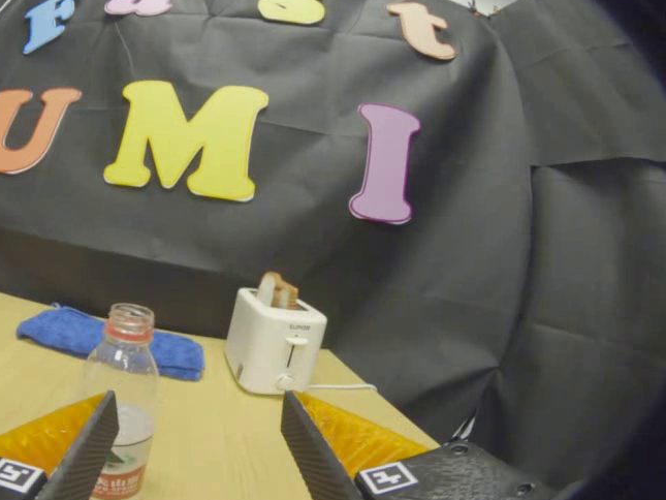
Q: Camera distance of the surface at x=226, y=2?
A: Depth: 67.4cm.
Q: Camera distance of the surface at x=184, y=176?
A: Depth: 63.9cm.
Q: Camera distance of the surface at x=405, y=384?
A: Depth: 74.2cm.
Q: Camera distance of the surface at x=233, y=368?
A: Depth: 55.0cm.
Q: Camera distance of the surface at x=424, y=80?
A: Depth: 73.1cm.
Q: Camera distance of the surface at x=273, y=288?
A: Depth: 57.9cm.
